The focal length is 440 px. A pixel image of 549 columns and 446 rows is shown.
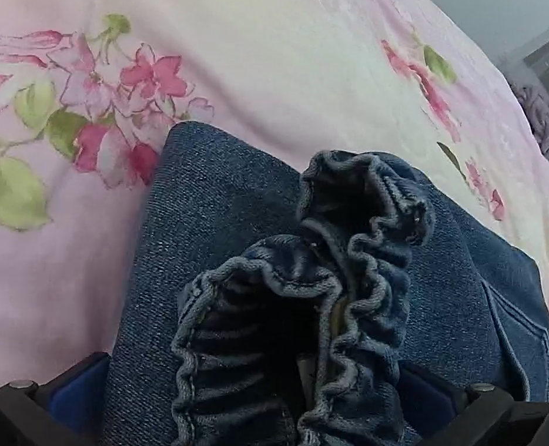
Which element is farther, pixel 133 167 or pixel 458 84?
pixel 458 84

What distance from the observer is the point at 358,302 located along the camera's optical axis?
0.368 feet

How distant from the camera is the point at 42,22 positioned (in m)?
0.155

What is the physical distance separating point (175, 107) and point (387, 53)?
279 millimetres

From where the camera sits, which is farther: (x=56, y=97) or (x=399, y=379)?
(x=56, y=97)

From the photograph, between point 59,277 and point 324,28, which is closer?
point 59,277

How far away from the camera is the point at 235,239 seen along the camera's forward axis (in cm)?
14.5

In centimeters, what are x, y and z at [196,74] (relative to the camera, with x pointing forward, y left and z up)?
(20.1, 3.7, 7.2)

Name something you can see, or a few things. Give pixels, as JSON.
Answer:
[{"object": "folded pants", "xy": [459, 241]}]

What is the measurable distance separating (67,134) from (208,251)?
68 mm

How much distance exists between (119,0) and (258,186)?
0.124 metres

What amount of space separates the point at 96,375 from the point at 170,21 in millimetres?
176

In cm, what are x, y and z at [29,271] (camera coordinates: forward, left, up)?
(11.8, 7.4, -1.3)

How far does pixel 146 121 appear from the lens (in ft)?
0.561

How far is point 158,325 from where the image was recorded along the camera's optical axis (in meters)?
0.119

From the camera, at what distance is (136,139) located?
0.164 meters

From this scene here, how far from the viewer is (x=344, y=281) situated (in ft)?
0.388

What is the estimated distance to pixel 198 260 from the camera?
136 millimetres
